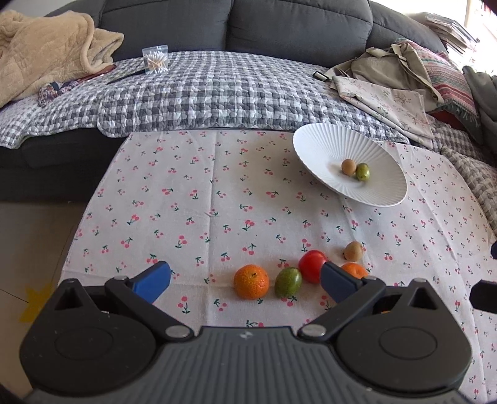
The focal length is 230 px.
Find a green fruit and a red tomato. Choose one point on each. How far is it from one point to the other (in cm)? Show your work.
Green fruit: at (289, 279), depth ≈ 23.1 cm
Red tomato: at (311, 263), depth ≈ 24.0 cm
Difference across the image ≈ 3.0 cm
Depth difference = 24.0 - 23.1 = 0.9 cm
Straight-line distance = √(difference across the image² + depth difference²) = √(3.0² + 0.9²) = 3.1 cm
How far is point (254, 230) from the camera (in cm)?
29.9
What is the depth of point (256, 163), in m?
0.385
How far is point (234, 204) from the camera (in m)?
0.324
